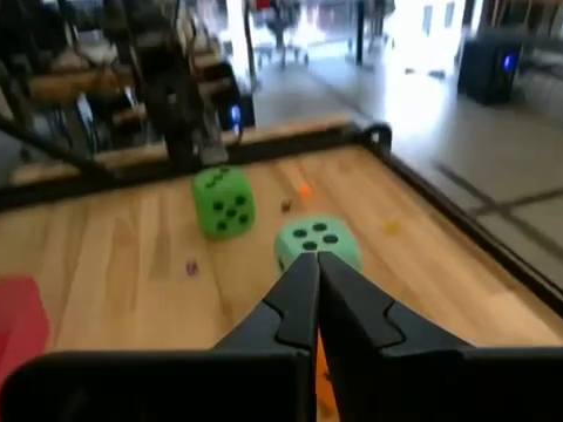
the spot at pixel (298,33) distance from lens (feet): 14.6
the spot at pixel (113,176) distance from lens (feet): 2.4
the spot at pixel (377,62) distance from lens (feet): 15.3
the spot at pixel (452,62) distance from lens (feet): 13.4
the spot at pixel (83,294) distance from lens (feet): 1.6
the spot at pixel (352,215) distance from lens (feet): 1.9
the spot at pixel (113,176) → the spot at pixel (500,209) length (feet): 6.4
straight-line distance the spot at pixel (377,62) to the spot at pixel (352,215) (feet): 15.0
